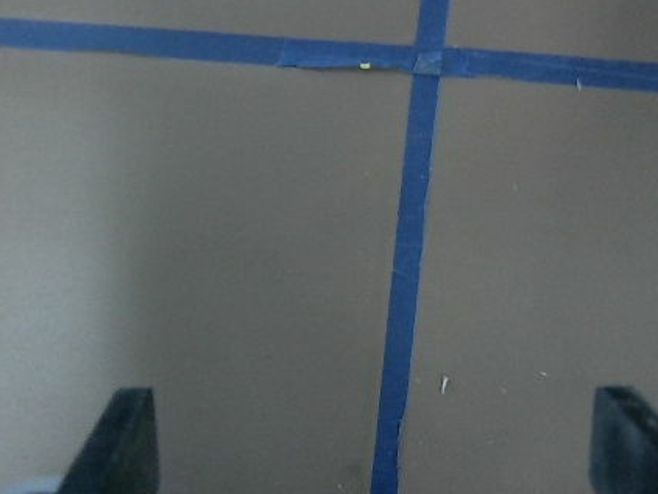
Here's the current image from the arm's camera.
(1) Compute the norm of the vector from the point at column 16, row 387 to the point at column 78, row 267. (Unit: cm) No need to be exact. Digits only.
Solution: 5
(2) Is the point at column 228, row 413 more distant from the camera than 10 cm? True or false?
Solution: True
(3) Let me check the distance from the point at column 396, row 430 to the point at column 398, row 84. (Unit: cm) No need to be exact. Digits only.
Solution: 12
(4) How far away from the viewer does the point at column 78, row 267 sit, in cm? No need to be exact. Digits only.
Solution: 26
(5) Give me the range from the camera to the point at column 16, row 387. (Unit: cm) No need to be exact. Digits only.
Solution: 26
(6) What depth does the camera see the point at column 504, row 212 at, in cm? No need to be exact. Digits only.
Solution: 26
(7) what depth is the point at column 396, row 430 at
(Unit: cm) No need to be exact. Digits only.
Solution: 27
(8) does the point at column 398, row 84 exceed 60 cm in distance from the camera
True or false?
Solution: False
